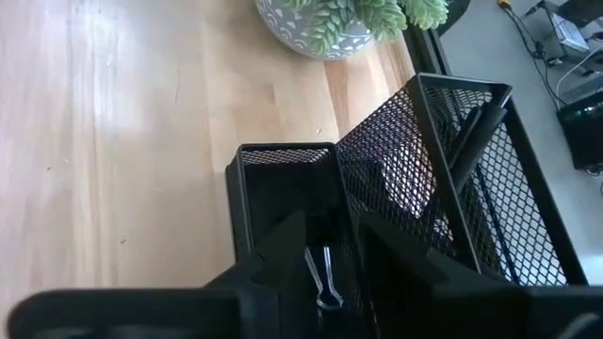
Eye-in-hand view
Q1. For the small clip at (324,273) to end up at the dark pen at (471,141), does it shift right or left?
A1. right

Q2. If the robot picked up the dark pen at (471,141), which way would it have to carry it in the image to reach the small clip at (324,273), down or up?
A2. down

